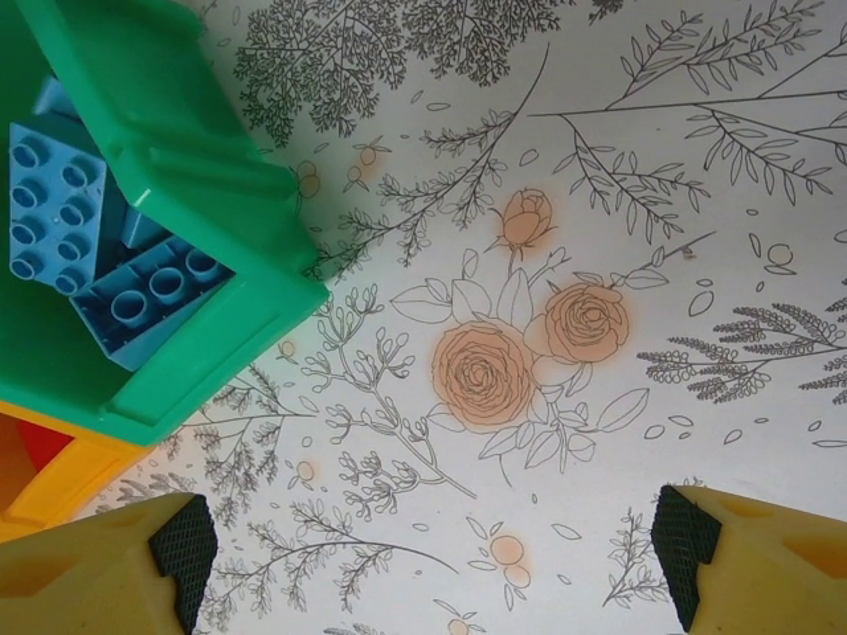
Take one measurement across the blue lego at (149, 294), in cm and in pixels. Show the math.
Physical span ≈ 3.3 cm
Opposite edges: (120, 265), (180, 325)
Span in pixels = √((180 - 120)² + (325 - 265)²) = 85 px
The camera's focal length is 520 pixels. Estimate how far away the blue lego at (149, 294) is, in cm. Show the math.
Depth = focal length · physical span / span in pixels = 520 · 3.3 / 85 = 20.2 cm
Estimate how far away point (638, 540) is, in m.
0.17
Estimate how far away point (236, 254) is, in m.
0.16
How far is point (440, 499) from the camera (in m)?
0.20
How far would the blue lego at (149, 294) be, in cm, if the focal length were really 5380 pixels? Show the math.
Depth = focal length · physical span / span in pixels = 5380 · 3.3 / 85 = 208.9 cm
